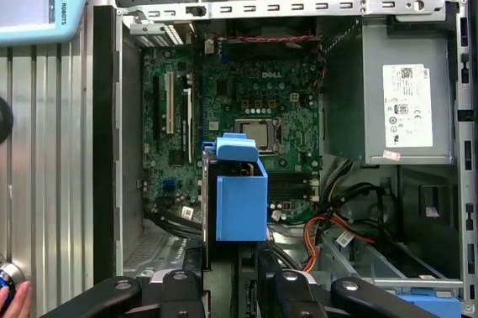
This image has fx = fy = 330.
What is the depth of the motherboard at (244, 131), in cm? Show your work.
Real size ≈ 24.2 cm
Edge pixels: (144, 131), (318, 131)
Size in pixels = 318 - 144 = 174 px
Depth = focal length * real size / size in pixels = 330 * 24.2 / 174 = 45.9 cm
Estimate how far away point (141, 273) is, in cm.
32.7
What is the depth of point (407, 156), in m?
0.307
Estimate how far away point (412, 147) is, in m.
0.307
